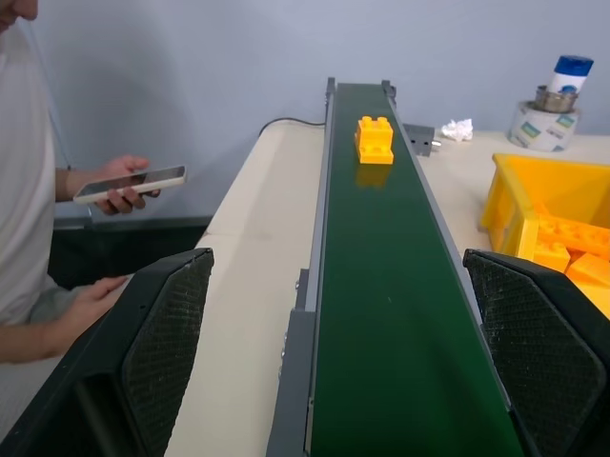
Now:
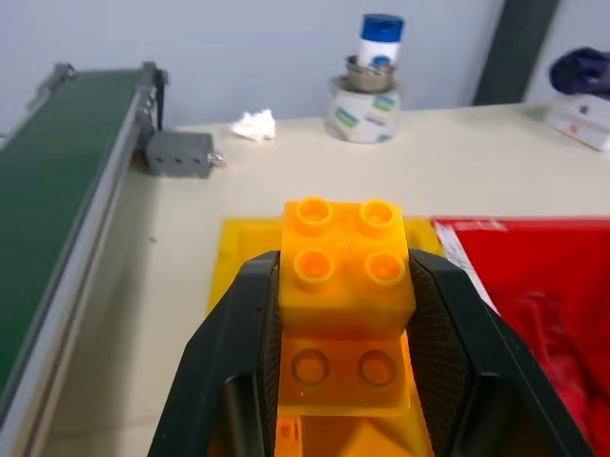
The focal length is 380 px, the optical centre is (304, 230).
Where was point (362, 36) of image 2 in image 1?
[556, 71]
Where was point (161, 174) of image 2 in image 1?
hidden
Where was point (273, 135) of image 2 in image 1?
[469, 137]
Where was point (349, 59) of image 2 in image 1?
[540, 87]
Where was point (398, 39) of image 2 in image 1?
[586, 74]
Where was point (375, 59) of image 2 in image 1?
[563, 87]
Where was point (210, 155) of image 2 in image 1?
[432, 141]
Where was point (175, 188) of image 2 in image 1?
hidden
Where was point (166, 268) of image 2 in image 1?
hidden
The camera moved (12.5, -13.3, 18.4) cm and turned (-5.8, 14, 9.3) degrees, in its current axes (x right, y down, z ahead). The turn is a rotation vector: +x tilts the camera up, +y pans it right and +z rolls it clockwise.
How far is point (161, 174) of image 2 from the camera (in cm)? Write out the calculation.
Same point in image 1: hidden, so can't triangulate
Depth: about 39.4 cm
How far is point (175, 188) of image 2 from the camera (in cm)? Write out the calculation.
Same point in image 1: hidden, so can't triangulate
Depth: about 38.2 cm
